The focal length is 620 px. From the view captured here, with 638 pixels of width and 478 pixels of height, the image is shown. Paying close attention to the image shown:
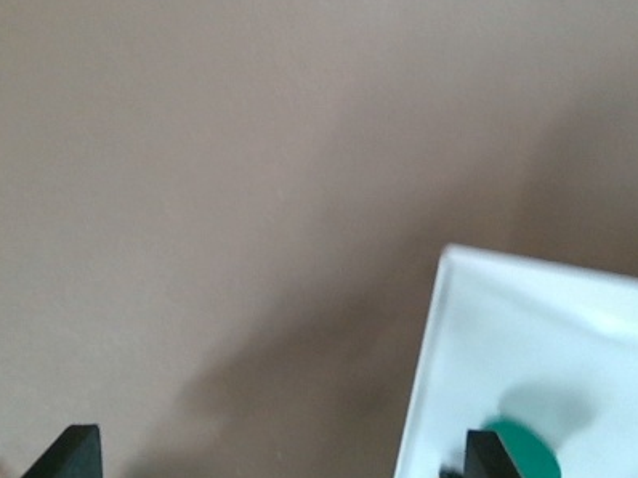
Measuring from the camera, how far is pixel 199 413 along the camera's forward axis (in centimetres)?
41.4

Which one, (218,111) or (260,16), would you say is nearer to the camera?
(260,16)

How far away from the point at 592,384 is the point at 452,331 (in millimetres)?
69

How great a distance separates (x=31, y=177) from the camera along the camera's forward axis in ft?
1.232

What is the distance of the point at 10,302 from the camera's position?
1.343ft

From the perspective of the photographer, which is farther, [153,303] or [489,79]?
[153,303]

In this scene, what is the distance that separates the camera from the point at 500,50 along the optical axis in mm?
306

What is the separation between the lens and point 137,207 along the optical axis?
370 mm

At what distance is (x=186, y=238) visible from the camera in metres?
0.372

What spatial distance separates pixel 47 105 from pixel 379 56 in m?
0.193

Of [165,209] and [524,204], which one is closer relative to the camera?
[524,204]

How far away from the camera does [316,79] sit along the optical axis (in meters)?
0.327

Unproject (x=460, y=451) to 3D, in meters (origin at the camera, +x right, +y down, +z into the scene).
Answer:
(0.063, 0.094, 0.277)

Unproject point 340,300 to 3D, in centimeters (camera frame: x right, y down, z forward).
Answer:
(1.3, 3.6, 36.8)

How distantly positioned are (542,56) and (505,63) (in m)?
0.018

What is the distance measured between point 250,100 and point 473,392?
18.9 centimetres

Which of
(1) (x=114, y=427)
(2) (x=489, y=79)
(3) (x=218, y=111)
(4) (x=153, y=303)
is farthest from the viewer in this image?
(1) (x=114, y=427)

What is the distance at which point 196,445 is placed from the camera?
1.388 feet

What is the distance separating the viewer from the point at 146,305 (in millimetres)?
393

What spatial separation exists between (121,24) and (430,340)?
0.234 m

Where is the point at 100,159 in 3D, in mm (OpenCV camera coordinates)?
(-128, -47, 364)

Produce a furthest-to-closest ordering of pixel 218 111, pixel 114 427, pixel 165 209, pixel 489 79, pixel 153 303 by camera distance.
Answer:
1. pixel 114 427
2. pixel 153 303
3. pixel 165 209
4. pixel 218 111
5. pixel 489 79

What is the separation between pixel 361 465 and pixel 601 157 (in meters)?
0.241
